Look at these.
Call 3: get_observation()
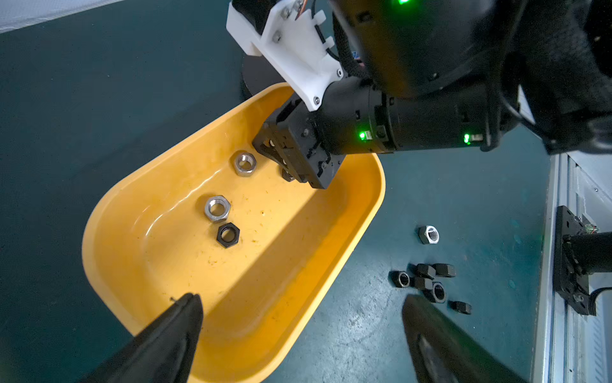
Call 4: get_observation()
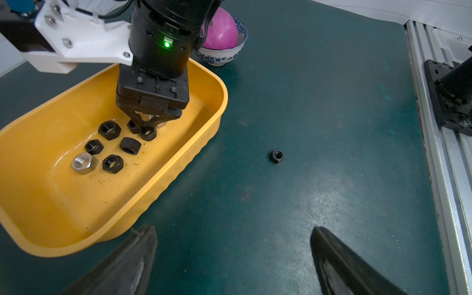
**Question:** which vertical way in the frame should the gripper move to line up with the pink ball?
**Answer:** Up

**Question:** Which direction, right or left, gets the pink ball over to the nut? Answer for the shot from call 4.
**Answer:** Left

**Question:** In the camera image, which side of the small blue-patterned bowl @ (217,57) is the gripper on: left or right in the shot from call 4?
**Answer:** Right

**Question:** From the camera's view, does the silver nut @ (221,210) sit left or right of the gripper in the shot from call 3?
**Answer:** Left

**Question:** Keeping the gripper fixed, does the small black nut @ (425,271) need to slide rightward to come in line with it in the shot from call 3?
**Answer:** No

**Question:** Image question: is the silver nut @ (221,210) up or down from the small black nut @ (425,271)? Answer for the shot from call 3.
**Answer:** Up

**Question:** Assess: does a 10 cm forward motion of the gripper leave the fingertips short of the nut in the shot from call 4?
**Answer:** Yes

